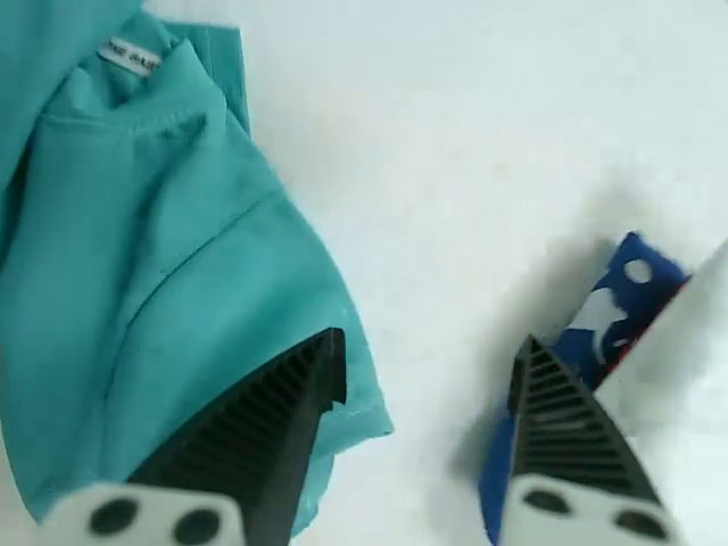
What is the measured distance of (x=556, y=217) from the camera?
0.24 meters

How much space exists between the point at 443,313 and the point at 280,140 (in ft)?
0.34

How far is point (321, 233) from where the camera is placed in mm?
218

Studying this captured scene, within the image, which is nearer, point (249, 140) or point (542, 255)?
point (249, 140)

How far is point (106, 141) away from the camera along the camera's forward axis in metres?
0.19

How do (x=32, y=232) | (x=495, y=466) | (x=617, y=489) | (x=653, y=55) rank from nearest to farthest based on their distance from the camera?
(x=617, y=489) → (x=32, y=232) → (x=495, y=466) → (x=653, y=55)

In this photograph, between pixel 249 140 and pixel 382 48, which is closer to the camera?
pixel 249 140

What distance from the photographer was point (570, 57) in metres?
0.25

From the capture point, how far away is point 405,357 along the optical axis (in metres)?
0.22

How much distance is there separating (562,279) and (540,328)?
2.5 centimetres

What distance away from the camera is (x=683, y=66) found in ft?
0.86

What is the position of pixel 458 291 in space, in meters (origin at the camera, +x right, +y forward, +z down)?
(0.037, 0.227, 0.008)

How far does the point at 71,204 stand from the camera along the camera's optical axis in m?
0.18

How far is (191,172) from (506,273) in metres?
0.14

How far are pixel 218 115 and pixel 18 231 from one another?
81mm

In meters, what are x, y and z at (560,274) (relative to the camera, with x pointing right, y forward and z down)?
(0.085, 0.237, 0.001)

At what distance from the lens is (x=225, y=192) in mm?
187

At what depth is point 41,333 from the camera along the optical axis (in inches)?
6.88

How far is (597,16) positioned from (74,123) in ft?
0.79

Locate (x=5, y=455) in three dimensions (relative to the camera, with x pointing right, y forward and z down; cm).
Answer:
(-13.9, 19.2, 6.9)

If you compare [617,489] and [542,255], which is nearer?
[617,489]

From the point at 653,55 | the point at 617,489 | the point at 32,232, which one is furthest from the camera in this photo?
the point at 653,55
